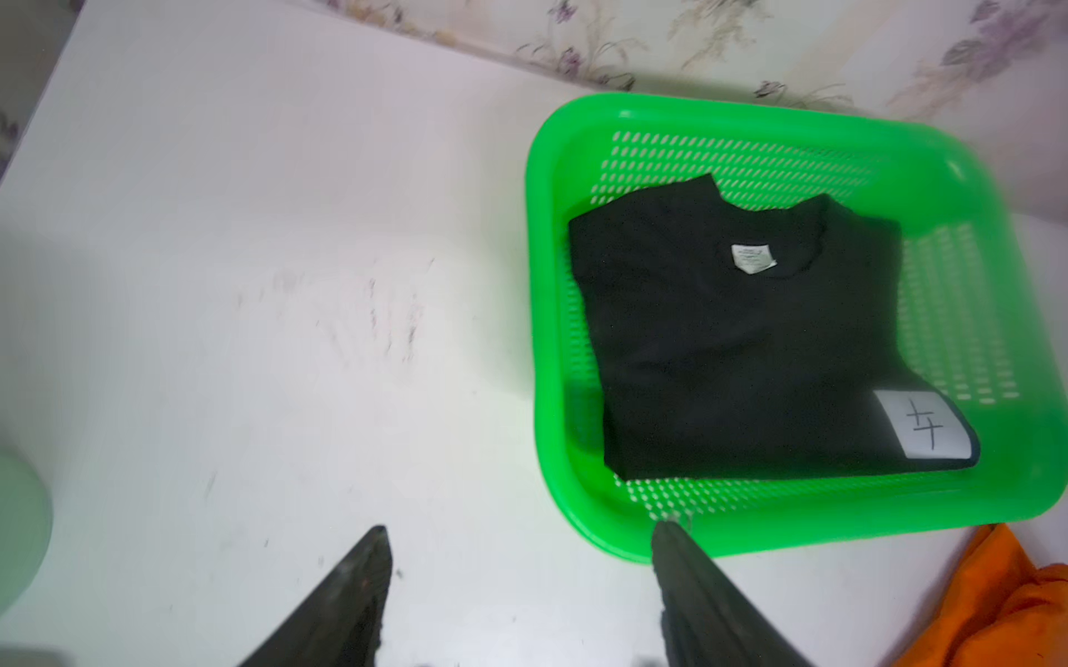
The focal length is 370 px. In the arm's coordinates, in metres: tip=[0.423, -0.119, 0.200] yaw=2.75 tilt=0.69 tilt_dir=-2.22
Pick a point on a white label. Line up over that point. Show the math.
White label: at (932, 436)
Where the gripper would land: (474, 454)
Offset right in the image ≈ 0.311 m
Offset up in the image ≈ 0.011 m
Image right, in the arm's axes = (cos(yaw), sin(yaw)) = (cos(2.75), sin(2.75)) = (-0.924, 0.382)
Image up, in the arm's axes = (-sin(yaw), cos(yaw)) = (-0.382, -0.924)
Move = offset right * image right + offset up * image up = 0.311 * (-0.924, 0.382) + 0.011 * (-0.382, -0.924) = (-0.292, 0.109) m
Goal = tip + move = (0.423, -0.119) + (-0.292, 0.109) = (0.131, -0.010) m
Distance to move = sqrt((-0.292)^2 + 0.109^2) = 0.312 m
Lined up already (within 0.02 m)? 0.312 >= 0.02, so no
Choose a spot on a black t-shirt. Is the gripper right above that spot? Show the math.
Black t-shirt: at (743, 307)
Where the gripper would land: (474, 454)
Offset right in the image ≈ 0.219 m
Offset up in the image ≈ 0.109 m
Image right, in the arm's axes = (cos(yaw), sin(yaw)) = (cos(2.75), sin(2.75)) = (-0.924, 0.382)
Image up, in the arm's axes = (-sin(yaw), cos(yaw)) = (-0.382, -0.924)
Move = offset right * image right + offset up * image up = 0.219 * (-0.924, 0.382) + 0.109 * (-0.382, -0.924) = (-0.244, -0.017) m
Goal = tip + move = (0.423, -0.119) + (-0.244, -0.017) = (0.179, -0.136) m
Distance to move = sqrt((-0.244)^2 + (-0.017)^2) = 0.245 m
Lined up (within 0.02 m)? 0.245 >= 0.02, so no
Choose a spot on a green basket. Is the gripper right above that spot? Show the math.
Green basket: at (613, 144)
Where the gripper would land: (474, 454)
Offset right in the image ≈ 0.086 m
Offset up in the image ≈ 0.199 m
Image right, in the arm's axes = (cos(yaw), sin(yaw)) = (cos(2.75), sin(2.75)) = (-0.924, 0.382)
Image up, in the arm's axes = (-sin(yaw), cos(yaw)) = (-0.382, -0.924)
Move = offset right * image right + offset up * image up = 0.086 * (-0.924, 0.382) + 0.199 * (-0.382, -0.924) = (-0.155, -0.151) m
Goal = tip + move = (0.423, -0.119) + (-0.155, -0.151) = (0.268, -0.270) m
Distance to move = sqrt((-0.155)^2 + (-0.151)^2) = 0.216 m
Lined up (within 0.02 m)? 0.216 >= 0.02, so no
